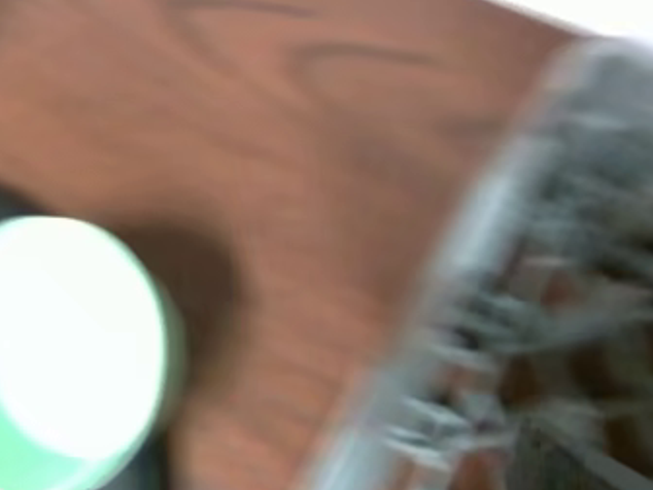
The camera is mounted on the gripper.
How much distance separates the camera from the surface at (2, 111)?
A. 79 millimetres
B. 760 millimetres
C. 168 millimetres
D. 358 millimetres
D
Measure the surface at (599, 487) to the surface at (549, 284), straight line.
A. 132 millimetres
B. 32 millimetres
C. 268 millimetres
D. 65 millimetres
C
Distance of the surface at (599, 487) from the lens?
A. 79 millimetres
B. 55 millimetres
A
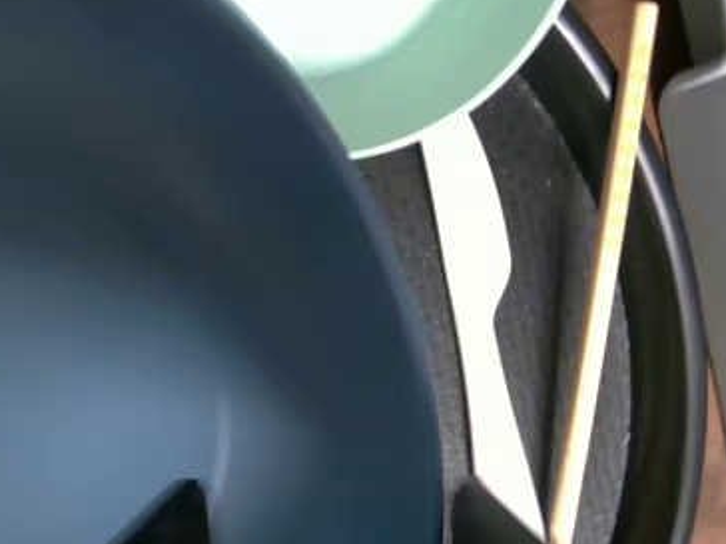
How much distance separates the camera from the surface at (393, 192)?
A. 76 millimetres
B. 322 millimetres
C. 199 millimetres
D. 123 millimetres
C
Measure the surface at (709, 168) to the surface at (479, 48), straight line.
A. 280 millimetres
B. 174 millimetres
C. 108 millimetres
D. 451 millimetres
C
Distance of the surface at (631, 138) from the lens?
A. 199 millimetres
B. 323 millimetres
A
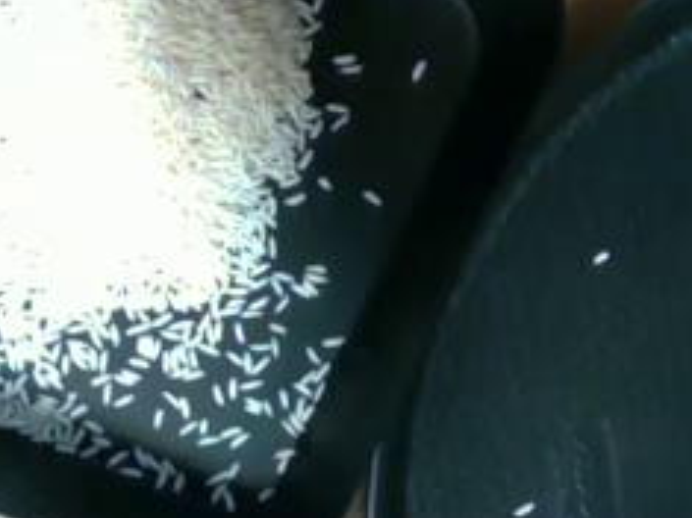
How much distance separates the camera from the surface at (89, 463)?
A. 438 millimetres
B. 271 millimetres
B
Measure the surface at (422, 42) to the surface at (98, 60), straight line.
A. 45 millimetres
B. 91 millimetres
B
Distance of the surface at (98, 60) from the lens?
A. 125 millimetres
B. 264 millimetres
B
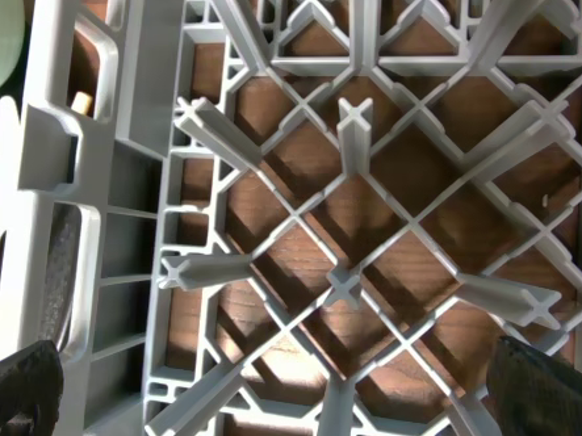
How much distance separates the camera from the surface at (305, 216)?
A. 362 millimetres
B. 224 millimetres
B
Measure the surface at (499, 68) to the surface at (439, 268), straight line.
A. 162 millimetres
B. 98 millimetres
B
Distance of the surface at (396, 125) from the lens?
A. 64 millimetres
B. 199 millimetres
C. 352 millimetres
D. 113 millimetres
B
